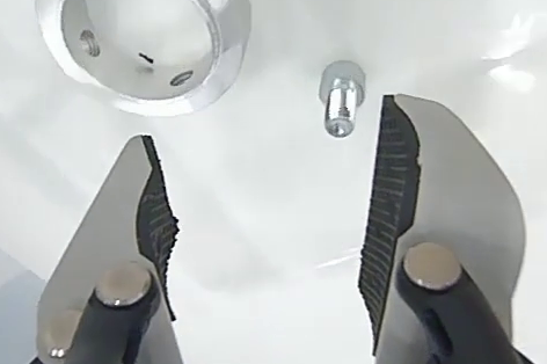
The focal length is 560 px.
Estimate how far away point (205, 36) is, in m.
0.15
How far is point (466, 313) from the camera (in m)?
0.08
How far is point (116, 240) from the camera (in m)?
0.10
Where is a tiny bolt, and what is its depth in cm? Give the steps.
Location: (339, 98)
Edges: (342, 60), (342, 137)
Size in the image = 137 - 60 = 77 px
Actual size ~ 2.1 cm
Distance = focal length * actual size / size in the image = 560 * 2.1 / 77 = 15.3 cm
